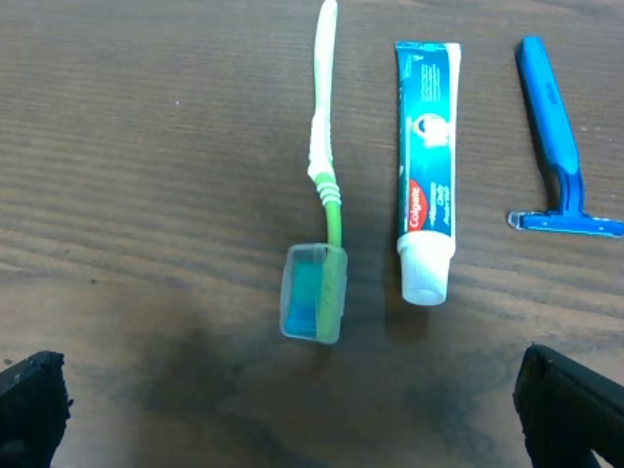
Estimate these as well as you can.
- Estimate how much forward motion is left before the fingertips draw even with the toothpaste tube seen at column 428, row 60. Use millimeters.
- About 171 mm along the axis.
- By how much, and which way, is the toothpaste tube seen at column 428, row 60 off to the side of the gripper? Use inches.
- About 3 in right.
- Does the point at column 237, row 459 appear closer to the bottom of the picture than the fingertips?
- Yes.
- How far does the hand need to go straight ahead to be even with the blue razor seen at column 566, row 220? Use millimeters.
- 101 mm more.
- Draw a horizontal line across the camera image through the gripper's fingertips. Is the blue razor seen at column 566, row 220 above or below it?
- In the camera image, the blue razor seen at column 566, row 220 is above the gripper's fingertips.
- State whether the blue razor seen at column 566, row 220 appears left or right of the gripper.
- It's right for the blue razor seen at column 566, row 220.
